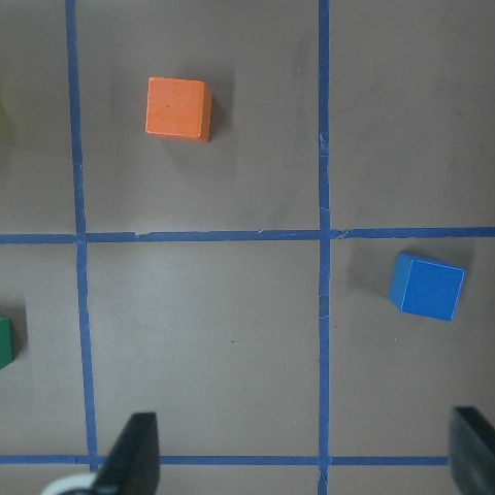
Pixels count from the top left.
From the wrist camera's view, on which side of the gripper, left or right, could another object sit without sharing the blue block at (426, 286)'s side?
Left

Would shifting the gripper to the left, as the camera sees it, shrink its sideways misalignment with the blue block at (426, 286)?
No

